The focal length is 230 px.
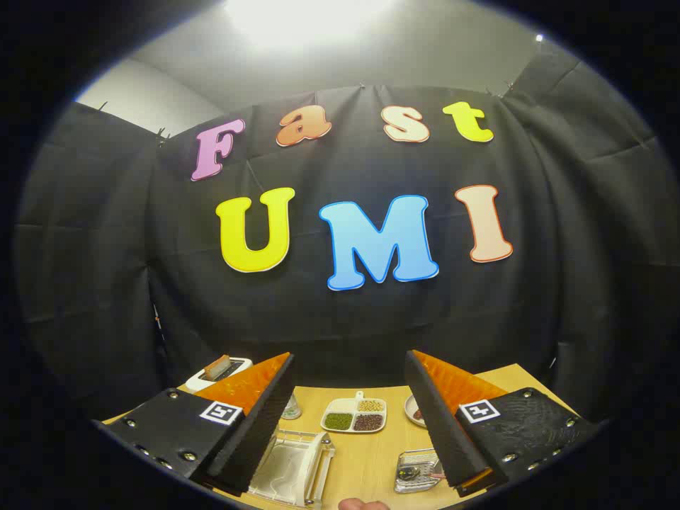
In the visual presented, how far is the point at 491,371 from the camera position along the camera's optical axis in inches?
20.76

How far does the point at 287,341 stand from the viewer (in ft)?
2.33

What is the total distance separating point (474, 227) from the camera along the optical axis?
658 millimetres

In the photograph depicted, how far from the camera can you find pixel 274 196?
0.76m

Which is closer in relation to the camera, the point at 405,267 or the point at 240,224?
the point at 405,267

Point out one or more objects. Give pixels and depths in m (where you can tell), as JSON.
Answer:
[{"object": "clear dish rack", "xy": [292, 467]}, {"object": "white divided tray", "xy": [354, 415], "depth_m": 0.444}, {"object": "small white dish", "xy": [413, 408]}, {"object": "small glass", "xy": [291, 407]}, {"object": "white toaster", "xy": [219, 372], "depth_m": 0.458}, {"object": "light wooden table", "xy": [370, 460]}]

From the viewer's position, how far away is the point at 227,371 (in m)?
0.47

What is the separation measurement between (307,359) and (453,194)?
0.80 metres

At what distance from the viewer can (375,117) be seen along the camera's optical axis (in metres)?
0.74

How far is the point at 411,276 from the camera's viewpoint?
0.68 meters

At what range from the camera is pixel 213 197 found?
791 millimetres

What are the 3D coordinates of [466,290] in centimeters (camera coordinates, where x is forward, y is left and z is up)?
(64.9, -39.8, -12.5)

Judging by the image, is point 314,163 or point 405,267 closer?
point 405,267

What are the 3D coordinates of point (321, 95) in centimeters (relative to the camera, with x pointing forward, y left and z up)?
(77.7, 9.7, 80.0)

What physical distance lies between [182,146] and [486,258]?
1.45 metres

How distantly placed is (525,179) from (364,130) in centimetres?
64.9

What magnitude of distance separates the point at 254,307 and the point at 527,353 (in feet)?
3.38

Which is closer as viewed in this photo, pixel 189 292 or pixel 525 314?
pixel 525 314
